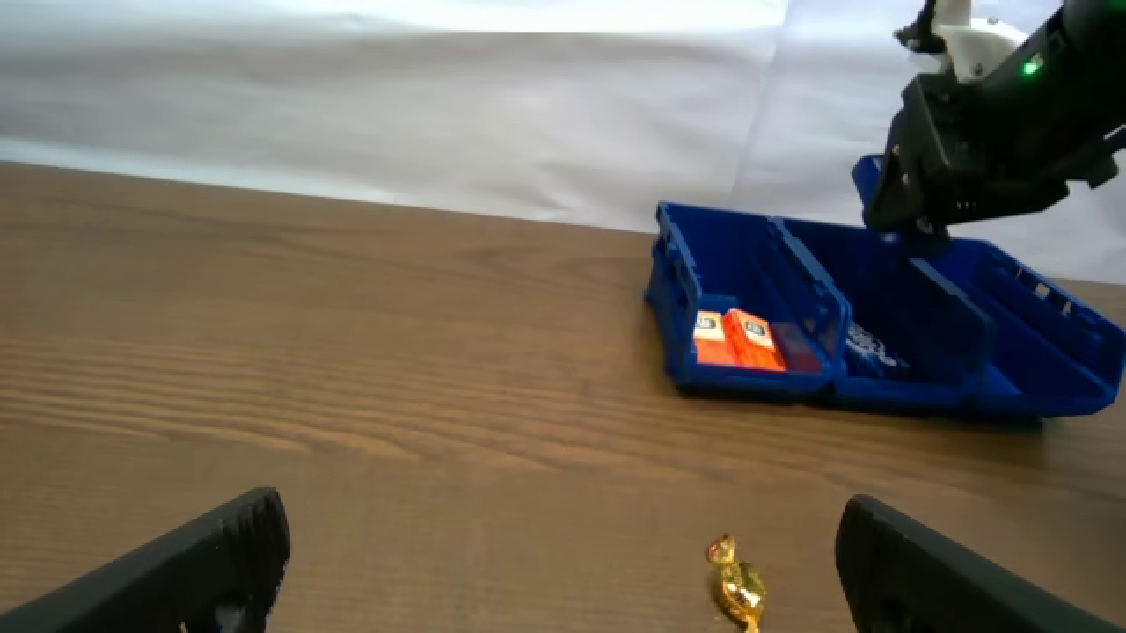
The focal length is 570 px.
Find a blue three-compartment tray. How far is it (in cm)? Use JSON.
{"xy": [1014, 352], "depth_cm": 43.9}
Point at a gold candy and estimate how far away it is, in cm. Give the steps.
Pixel: (741, 595)
Endpoints: (718, 600), (757, 570)
Apparent size = sqrt((757 - 718)^2 + (600 - 570)^2) = 49 px
True size ≈ 2.4 cm
Depth = focal length * true size / apparent size = 570 * 2.4 / 49 = 27.9 cm
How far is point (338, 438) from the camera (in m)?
0.32
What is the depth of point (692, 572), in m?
0.28
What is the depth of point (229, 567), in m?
0.08
